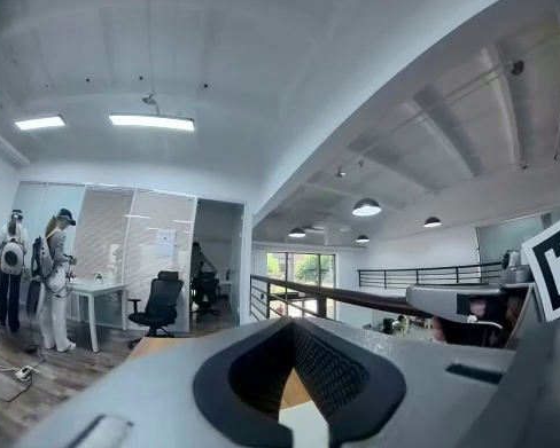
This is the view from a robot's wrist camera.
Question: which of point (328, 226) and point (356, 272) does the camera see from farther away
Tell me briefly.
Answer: Of point (328, 226) and point (356, 272), the more distant from the viewpoint is point (356, 272).

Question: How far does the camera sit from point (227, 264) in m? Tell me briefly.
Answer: Along the camera's viewing axis, point (227, 264) is 5.11 meters out.

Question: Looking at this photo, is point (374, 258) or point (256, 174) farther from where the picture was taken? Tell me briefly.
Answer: When point (374, 258) and point (256, 174) are compared by camera distance, the farther is point (374, 258).

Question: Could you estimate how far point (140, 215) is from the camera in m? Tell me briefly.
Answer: The camera is separated from point (140, 215) by 2.46 meters.

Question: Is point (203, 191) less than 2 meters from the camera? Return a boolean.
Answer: false

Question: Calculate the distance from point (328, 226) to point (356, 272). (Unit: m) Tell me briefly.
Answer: The straight-line distance between point (328, 226) and point (356, 272) is 2.82 meters.

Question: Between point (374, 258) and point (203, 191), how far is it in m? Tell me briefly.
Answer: Point (374, 258) lies at a distance from point (203, 191) of about 6.52 meters.

